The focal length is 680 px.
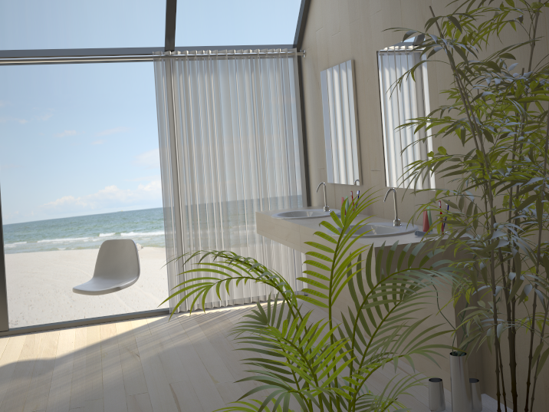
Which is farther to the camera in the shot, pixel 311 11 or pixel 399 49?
pixel 311 11

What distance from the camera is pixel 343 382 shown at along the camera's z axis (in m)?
3.72

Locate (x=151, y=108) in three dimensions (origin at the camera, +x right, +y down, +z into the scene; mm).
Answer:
(-2804, -2221, 15427)

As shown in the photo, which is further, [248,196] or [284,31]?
[284,31]

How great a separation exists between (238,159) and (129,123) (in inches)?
409

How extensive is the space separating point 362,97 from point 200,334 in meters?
2.01

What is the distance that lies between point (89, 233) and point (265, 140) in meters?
10.6

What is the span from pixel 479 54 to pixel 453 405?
5.27 feet

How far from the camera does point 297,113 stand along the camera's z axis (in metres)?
5.65

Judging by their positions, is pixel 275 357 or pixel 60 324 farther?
pixel 60 324

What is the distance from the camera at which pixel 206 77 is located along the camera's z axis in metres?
5.48

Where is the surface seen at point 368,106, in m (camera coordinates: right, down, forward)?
(0.62, -0.66, 4.44)

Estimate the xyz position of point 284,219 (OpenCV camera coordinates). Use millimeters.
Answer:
(68, 88, 4769)

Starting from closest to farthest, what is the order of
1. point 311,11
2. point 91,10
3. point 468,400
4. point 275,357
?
point 468,400, point 275,357, point 311,11, point 91,10

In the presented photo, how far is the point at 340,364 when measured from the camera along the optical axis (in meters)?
4.03

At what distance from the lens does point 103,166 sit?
1534 centimetres

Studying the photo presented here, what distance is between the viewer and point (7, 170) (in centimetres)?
1476

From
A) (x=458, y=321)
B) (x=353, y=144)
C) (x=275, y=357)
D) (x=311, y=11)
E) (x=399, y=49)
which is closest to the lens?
(x=458, y=321)

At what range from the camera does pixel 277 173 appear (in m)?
5.66

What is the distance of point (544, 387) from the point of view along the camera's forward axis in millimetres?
2925

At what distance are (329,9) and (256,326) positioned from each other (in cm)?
338

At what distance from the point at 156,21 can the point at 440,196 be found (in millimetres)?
12902

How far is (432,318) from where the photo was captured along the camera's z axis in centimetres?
356
